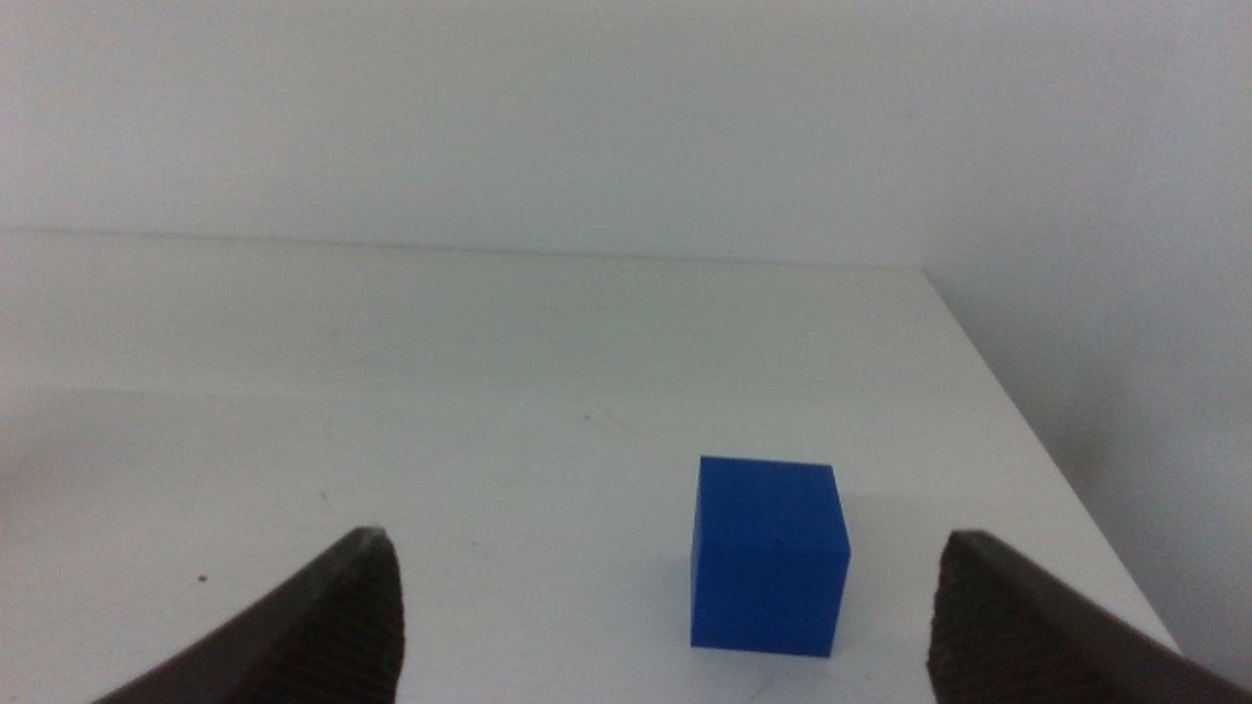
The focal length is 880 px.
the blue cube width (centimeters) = 5.0
